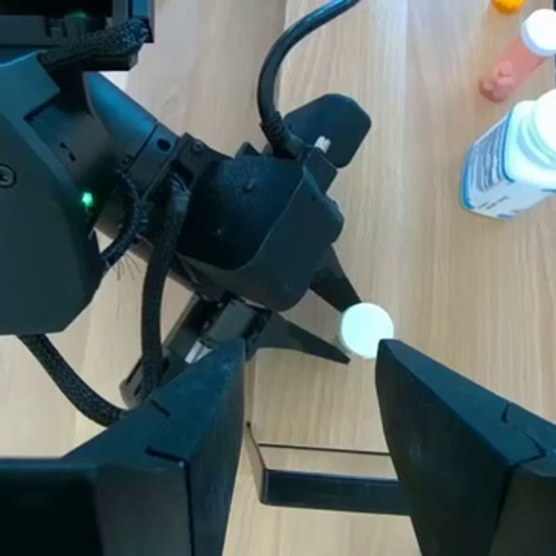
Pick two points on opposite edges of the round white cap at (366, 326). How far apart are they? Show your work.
True size ≈ 2.8 cm
Edges: (346, 349), (382, 309)
Apparent size = √((382 − 346)² + (349 − 309)²) = 54 px
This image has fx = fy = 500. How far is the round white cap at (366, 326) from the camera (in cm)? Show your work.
Depth = focal length × true size ÷ apparent size = 500 × 2.8 ÷ 54 = 25.9 cm
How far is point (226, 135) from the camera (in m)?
0.378
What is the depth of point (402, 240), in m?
0.329
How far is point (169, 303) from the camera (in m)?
0.347
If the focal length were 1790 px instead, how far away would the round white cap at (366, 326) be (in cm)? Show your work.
Depth = focal length × true size ÷ apparent size = 1790 × 2.8 ÷ 54 = 92.8 cm
